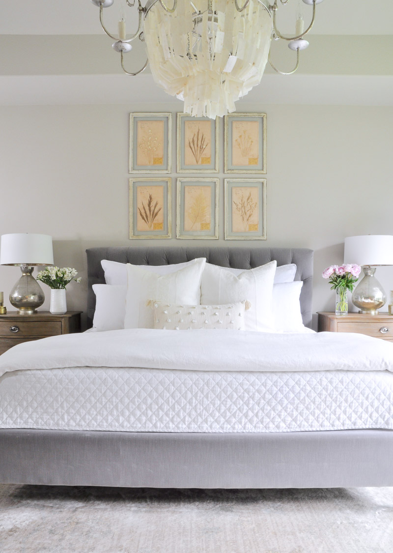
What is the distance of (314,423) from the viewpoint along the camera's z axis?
5.42 ft

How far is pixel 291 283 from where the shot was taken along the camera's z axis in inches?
123

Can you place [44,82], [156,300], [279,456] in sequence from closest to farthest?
[279,456] < [156,300] < [44,82]

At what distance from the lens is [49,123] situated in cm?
361

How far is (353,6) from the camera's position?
275 centimetres

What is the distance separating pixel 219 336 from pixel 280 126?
94.4 inches

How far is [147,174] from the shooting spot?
3600 millimetres

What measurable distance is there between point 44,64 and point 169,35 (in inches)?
77.4

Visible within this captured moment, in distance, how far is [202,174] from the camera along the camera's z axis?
3.60 metres

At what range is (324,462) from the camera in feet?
5.35

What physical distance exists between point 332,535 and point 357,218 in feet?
8.87

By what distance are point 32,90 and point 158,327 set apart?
230cm

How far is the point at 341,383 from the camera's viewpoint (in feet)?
5.46

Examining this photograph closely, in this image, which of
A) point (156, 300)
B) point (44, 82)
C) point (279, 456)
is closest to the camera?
point (279, 456)

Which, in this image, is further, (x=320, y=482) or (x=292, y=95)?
(x=292, y=95)

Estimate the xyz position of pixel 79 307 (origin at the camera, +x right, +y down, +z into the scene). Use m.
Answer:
(-1.02, 0.27, 3.56)

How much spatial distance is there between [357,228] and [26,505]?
3.15 m

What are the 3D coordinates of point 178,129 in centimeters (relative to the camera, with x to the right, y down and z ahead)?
(-16, -129, 359)

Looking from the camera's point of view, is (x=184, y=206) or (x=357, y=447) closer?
(x=357, y=447)

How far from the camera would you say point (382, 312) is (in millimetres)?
3559

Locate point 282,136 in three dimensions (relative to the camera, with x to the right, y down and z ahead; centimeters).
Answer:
(75, -123, 360)

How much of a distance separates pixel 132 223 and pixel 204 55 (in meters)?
2.17

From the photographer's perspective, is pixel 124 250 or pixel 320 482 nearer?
pixel 320 482
